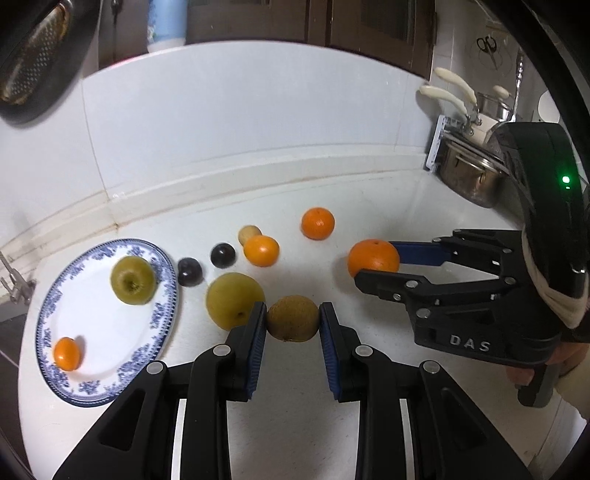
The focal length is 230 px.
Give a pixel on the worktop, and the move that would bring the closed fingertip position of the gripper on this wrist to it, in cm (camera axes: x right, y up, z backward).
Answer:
(295, 424), offset (0.2, -9.2, 0.1)

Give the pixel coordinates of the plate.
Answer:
[55,306]

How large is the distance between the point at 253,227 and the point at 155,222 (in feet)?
0.552

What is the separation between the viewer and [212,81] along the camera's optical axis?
23.7 cm

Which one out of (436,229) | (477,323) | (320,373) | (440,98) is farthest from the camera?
(440,98)

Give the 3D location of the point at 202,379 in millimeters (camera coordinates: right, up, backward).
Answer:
(-29, -41, -61)

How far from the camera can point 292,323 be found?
0.106 meters

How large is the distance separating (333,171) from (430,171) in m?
0.326

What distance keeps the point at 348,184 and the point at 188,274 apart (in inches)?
12.69

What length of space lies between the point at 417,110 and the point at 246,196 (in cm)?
45.1

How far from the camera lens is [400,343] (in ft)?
0.589

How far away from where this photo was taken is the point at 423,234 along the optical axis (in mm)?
306

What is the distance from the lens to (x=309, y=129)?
0.353 m

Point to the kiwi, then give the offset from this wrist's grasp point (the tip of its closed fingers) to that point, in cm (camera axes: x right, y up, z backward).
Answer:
(292, 318), offset (0.1, 0.2, 2.4)

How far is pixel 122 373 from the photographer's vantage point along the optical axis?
0.129m

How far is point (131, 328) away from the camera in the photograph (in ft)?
0.553

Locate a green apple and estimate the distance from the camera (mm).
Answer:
[133, 275], 173 mm

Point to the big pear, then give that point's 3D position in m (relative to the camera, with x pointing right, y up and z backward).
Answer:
(234, 299), at (-0.043, -0.036, -0.164)

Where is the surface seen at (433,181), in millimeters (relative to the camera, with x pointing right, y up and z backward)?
(355, 173, -473)

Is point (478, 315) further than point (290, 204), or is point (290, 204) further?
point (290, 204)

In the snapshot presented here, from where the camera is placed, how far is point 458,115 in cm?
42.0

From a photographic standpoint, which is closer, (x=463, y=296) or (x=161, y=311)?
(x=463, y=296)
